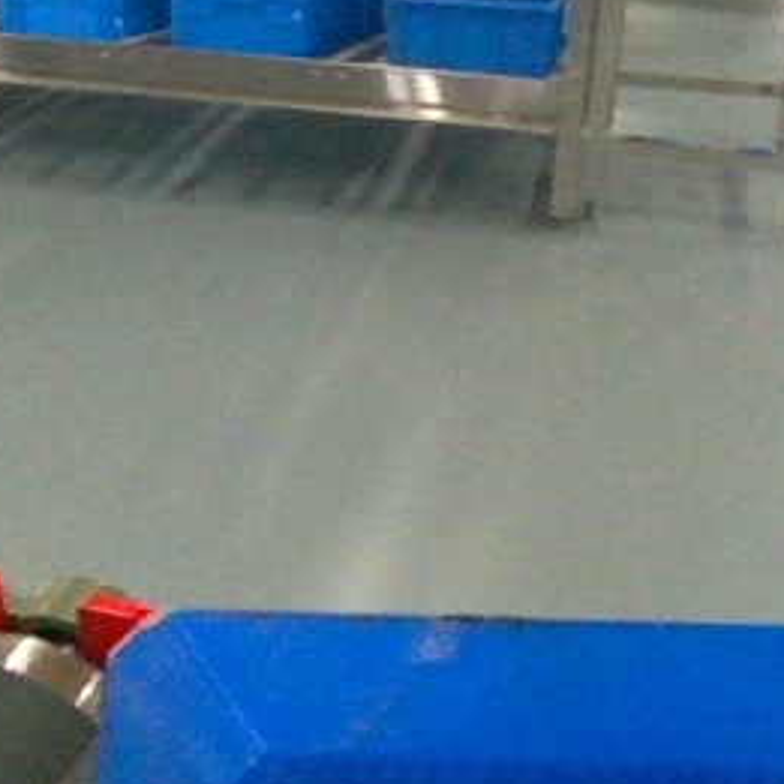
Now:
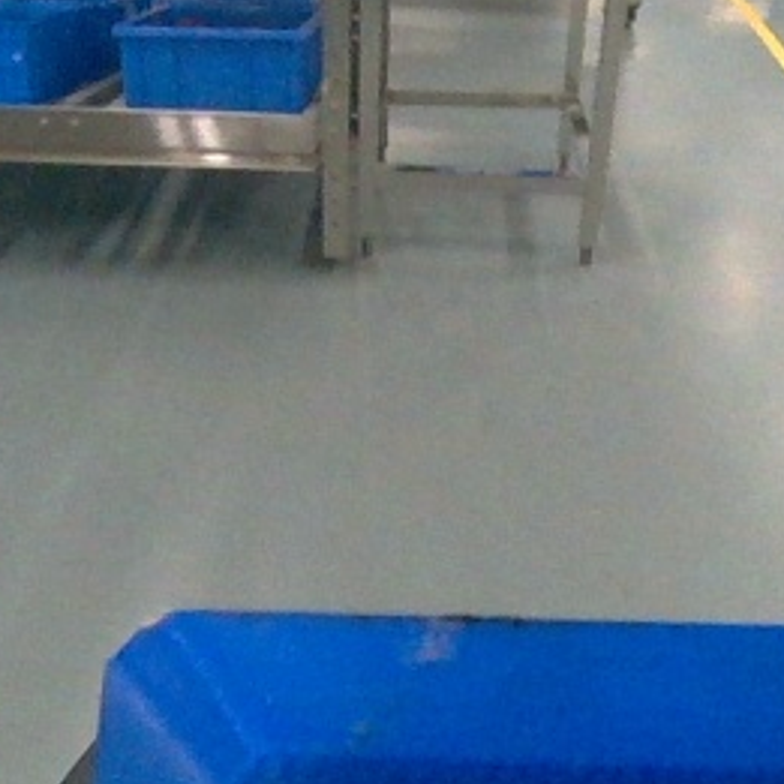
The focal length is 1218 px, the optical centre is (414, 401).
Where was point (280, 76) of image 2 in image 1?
[529, 44]
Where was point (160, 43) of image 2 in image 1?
[425, 9]
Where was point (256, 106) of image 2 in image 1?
[505, 70]
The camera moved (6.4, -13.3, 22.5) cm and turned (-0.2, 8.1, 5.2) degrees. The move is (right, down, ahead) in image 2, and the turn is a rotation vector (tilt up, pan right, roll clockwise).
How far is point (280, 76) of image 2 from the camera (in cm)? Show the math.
Same point in image 1: (529, 44)
Lens distortion: small
Without the rotation = (529, 44) rotated by (0.2, -8.1, -5.2) degrees = (324, 39)
Parallax in x = 324 - 280 = 44 px
Pixels from centre = 324 - 414 = -90 px
Depth = (focal length × move right - pixels from centre × move ahead) / parallax = (1218 × 6.4 - (-90) × 22.5) / 44 = (7795.2 - (-2025)) / 44 = 9820.2 / 44 = 223.2 cm
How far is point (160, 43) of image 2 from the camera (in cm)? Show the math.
Same point in image 1: (425, 9)
Lens distortion: small
Without the rotation = (425, 9) rotated by (0.2, -8.1, -5.2) degrees = (216, 9)
Parallax in x = 216 - 160 = 56 px
Pixels from centre = 216 - 414 = -198 px
Depth = (focal length × move right - pixels from centre × move ahead) / parallax = (1218 × 6.4 - (-198) × 22.5) / 56 = (7795.2 - (-4455)) / 56 = 12250.2 / 56 = 218.8 cm
